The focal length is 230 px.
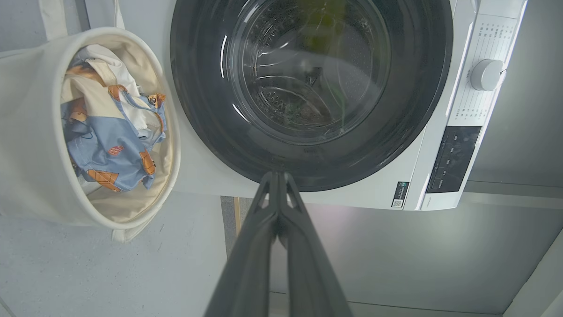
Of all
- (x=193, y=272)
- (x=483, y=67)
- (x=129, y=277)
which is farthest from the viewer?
(x=193, y=272)

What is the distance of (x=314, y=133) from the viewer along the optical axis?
485 mm

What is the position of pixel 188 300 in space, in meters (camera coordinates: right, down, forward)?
(-0.446, 0.679, 1.092)

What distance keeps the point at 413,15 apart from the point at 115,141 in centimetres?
50.3

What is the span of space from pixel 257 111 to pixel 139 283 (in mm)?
697

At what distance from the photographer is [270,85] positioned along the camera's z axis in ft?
1.58

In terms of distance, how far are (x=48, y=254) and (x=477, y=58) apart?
2.976 feet

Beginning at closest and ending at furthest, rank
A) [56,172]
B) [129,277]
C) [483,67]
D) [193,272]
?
[56,172]
[483,67]
[129,277]
[193,272]

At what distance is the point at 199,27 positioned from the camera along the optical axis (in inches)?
15.60

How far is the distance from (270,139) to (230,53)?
19.4 cm

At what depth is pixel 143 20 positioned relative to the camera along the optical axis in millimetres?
429

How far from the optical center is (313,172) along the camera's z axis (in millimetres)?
472

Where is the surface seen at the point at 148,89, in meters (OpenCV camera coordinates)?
(-0.262, -0.136, 0.440)

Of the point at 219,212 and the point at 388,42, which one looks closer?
the point at 388,42

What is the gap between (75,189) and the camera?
27.1 cm

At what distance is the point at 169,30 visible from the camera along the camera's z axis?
0.43m

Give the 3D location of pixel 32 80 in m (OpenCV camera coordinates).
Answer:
(-0.281, -0.088, 0.241)

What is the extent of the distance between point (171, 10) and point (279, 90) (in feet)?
0.83

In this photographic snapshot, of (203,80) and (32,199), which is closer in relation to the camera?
(32,199)

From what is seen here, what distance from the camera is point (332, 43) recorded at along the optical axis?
0.43m

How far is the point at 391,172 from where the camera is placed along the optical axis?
0.49m

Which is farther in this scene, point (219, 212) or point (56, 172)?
point (219, 212)

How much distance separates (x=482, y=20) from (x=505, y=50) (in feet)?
0.26
